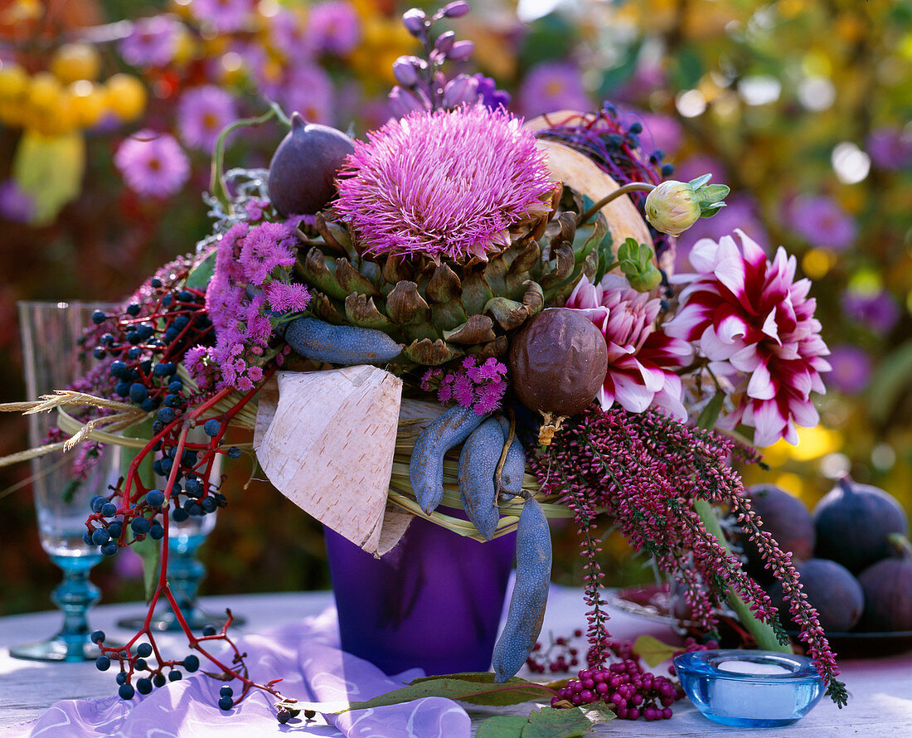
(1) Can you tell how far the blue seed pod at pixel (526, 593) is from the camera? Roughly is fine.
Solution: 0.61 m
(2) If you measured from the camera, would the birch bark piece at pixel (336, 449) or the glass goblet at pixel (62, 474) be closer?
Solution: The birch bark piece
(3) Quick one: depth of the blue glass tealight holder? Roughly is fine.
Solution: 0.62 m
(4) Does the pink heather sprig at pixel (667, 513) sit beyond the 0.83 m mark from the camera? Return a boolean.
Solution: False
